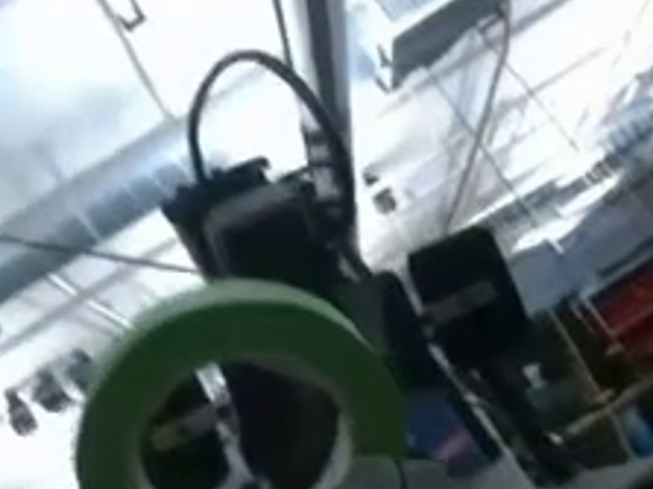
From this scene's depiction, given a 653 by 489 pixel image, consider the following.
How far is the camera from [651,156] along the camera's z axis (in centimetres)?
493.7

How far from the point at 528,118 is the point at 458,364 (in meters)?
4.551

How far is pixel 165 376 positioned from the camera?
31.7 centimetres

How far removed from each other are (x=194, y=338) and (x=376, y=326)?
11.2cm

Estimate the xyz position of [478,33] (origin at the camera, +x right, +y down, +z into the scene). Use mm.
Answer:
(651, -895, 4195)

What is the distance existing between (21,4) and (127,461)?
2824 millimetres

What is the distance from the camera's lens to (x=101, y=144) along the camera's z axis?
3.719m

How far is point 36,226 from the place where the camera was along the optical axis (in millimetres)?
3927

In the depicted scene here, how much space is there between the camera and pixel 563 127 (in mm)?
4945

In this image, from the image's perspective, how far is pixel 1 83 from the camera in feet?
10.296

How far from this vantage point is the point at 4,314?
4.335 metres

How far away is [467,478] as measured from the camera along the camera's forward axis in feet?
3.601

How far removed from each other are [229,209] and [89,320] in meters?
4.271

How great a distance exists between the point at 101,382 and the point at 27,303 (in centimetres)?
423.2

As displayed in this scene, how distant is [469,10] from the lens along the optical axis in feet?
13.387

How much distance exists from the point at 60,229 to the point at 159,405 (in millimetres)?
3802

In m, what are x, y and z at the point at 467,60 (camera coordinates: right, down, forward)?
(0.622, -0.810, 4.334)

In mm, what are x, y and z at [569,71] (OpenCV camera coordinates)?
(1196, -841, 4808)
